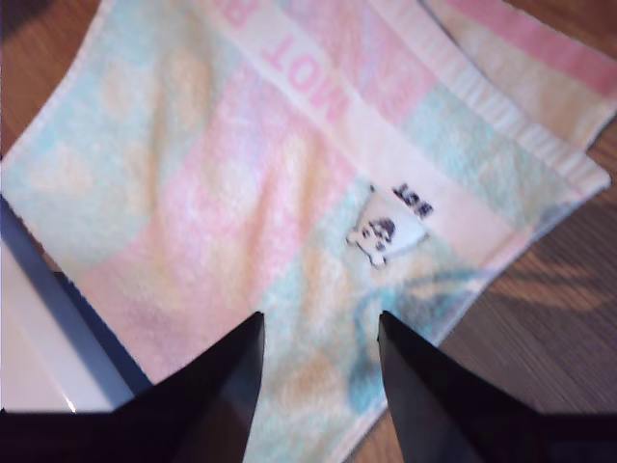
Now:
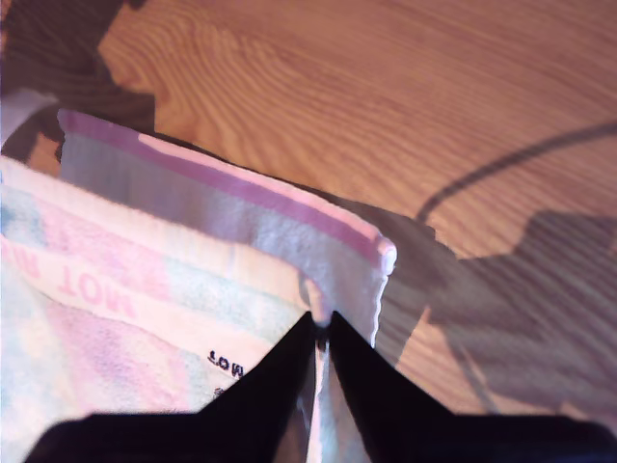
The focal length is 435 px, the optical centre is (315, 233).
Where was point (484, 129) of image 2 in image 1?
out of view
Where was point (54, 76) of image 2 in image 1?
out of view
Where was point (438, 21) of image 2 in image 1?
out of view
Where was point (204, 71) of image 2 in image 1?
out of view
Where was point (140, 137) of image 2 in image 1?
out of view
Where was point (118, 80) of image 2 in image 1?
out of view
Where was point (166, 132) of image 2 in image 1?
out of view
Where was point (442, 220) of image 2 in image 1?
out of view
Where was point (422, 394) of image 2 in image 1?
on the gripper
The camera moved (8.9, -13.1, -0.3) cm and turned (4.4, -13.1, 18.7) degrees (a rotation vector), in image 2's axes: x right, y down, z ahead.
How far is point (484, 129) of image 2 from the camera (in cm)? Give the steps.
Same point in image 1: out of view, so can't triangulate
Depth: about 15.3 cm
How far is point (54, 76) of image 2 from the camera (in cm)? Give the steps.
Same point in image 1: out of view, so can't triangulate
Depth: about 27.0 cm
